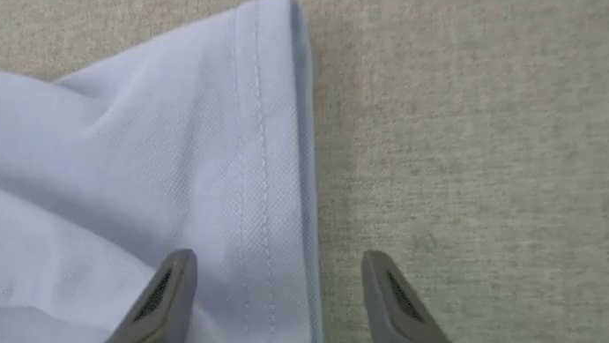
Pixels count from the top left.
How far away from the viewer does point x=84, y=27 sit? 0.177 m
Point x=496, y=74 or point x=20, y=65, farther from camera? Point x=20, y=65
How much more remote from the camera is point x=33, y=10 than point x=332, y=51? 0.040 m
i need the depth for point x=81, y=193 0.140 m
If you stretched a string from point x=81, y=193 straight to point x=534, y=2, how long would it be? 0.154 m
